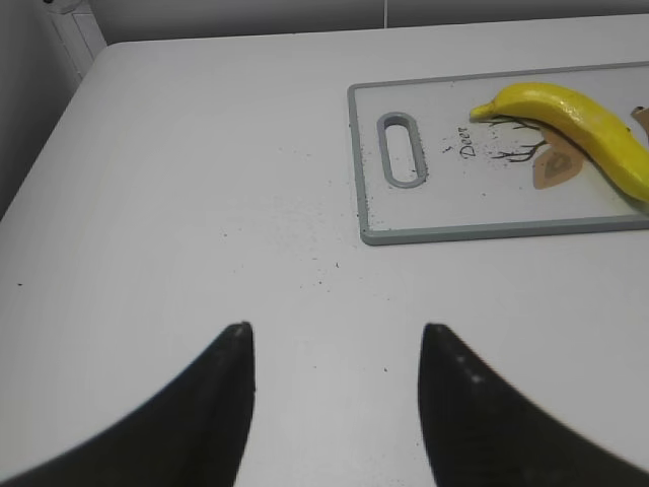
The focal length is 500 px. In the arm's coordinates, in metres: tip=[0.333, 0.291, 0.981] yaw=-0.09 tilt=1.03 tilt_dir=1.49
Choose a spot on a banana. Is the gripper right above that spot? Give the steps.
Banana: at (602, 136)
Where the gripper would land: below the picture
Offset right in the picture: about 0.236 m
Offset up in the picture: about 0.292 m
Picture right, in the arm's axes = (cos(yaw), sin(yaw)) = (cos(-0.09), sin(-0.09)) = (0.996, -0.090)
Picture up, in the arm's axes = (-sin(yaw), cos(yaw)) = (0.090, 0.996)
Move = offset right * picture right + offset up * picture up = 0.236 * (0.996, -0.090) + 0.292 * (0.090, 0.996) = (0.261, 0.270) m
New position = tip + move = (0.333, 0.291) + (0.261, 0.270) = (0.594, 0.561) m
Distance to move = sqrt(0.261^2 + 0.270^2) = 0.376 m
Lined up (within 0.02 m)? 0.376 >= 0.02, so no
